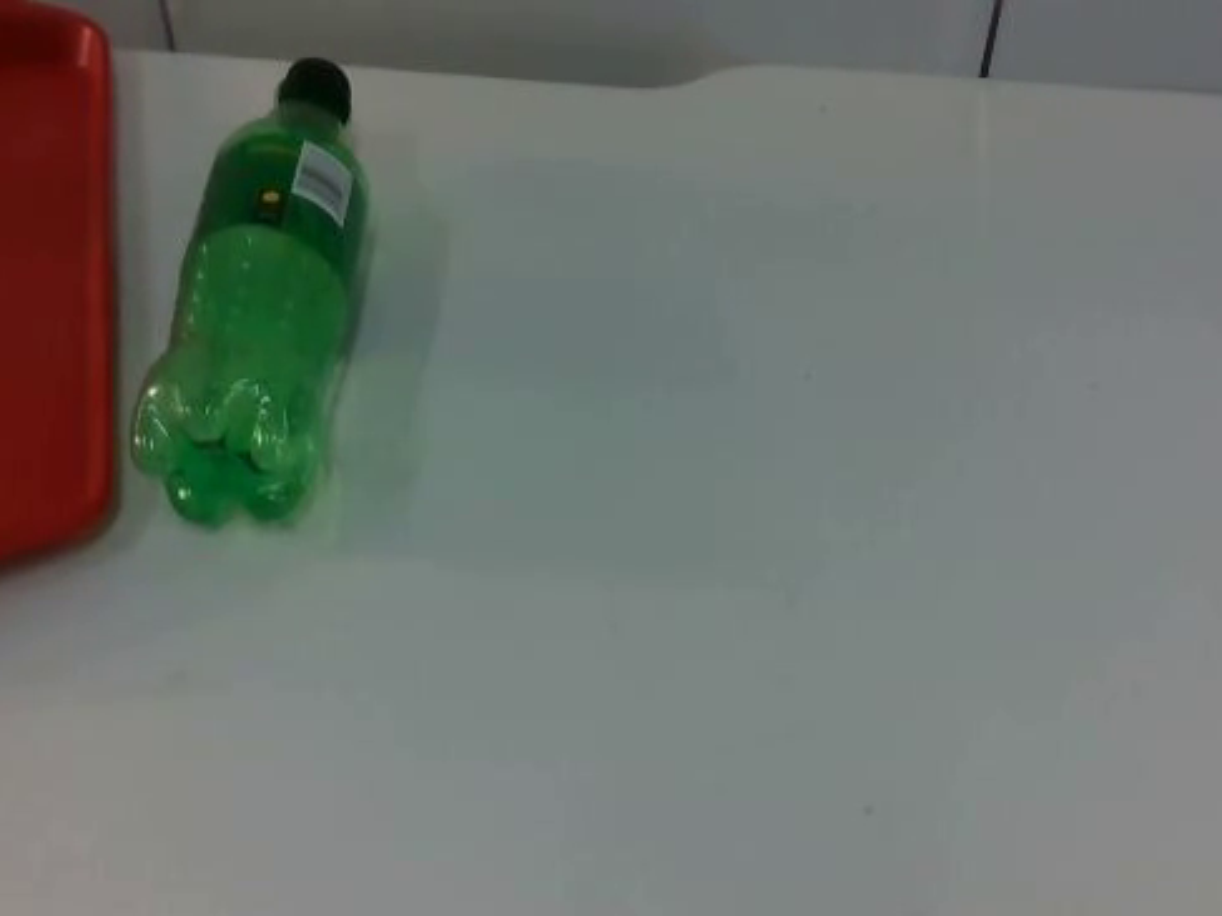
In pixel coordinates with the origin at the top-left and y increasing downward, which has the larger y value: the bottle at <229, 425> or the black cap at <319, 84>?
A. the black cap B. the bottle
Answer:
B.
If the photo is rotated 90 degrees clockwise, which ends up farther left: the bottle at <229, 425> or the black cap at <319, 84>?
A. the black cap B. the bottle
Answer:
B.
